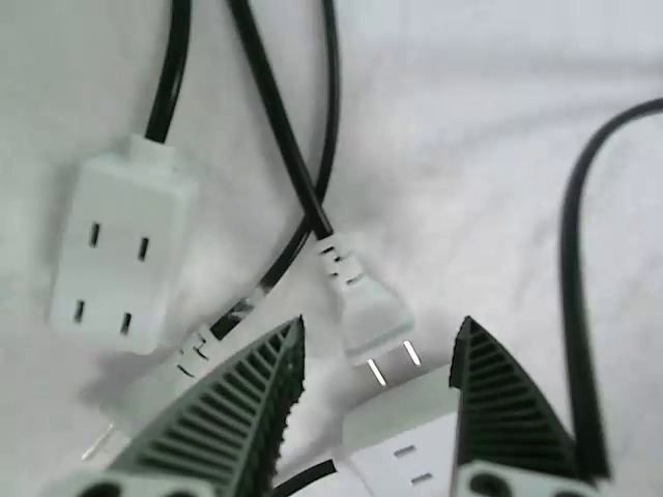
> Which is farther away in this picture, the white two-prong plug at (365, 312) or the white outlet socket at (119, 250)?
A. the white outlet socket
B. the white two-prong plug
B
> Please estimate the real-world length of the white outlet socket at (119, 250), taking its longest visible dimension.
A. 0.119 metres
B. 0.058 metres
B
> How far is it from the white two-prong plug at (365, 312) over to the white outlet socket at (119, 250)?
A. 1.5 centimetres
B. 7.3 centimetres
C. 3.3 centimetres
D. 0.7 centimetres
B
